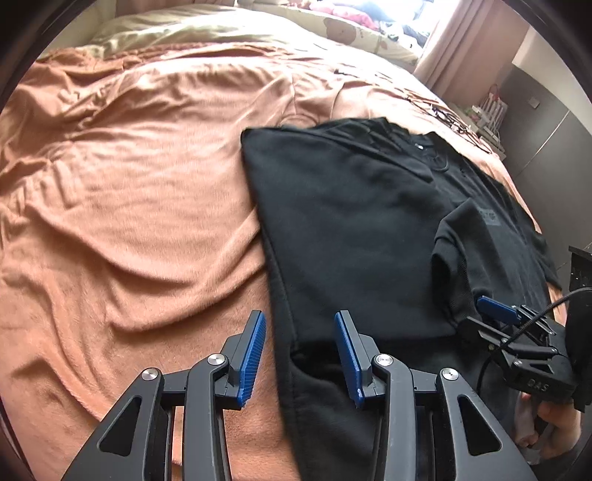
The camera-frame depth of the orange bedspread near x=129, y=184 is 172 mm.
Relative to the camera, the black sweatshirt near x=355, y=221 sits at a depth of 194 mm.
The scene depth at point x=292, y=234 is 168 mm.
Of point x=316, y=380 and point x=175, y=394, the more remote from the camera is point x=316, y=380.
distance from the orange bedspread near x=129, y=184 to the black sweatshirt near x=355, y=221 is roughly 222 mm
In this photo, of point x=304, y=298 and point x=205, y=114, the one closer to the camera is point x=304, y=298.
